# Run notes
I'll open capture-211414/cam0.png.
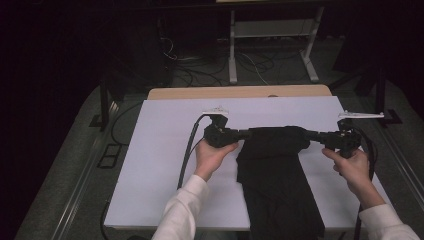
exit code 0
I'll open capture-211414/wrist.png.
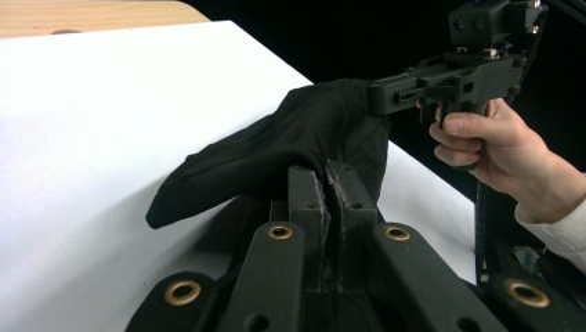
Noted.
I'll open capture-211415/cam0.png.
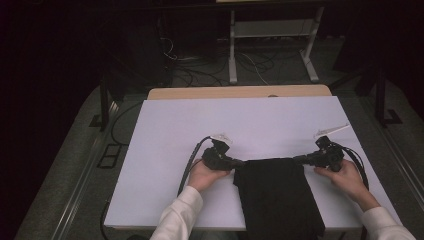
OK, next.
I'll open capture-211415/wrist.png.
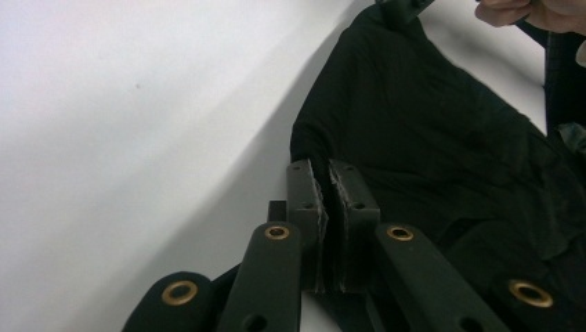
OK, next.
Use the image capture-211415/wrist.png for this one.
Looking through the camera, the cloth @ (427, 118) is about 8.4in away.
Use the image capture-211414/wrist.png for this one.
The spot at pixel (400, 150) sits 18.4in from the camera.
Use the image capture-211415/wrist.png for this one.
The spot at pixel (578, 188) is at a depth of 9.0in.
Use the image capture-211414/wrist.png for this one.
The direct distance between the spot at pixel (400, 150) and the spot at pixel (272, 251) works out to 17.2in.
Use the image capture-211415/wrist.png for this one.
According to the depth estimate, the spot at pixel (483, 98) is 9.5in from the camera.
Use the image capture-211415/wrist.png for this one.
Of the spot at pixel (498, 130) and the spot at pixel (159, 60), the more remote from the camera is the spot at pixel (498, 130).
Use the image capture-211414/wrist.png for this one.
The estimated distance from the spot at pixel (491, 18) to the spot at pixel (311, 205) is 9.7in.
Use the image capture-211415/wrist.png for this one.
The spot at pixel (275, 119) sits 6.2in from the camera.
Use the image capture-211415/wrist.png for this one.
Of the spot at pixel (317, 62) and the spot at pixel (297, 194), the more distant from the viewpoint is the spot at pixel (317, 62).
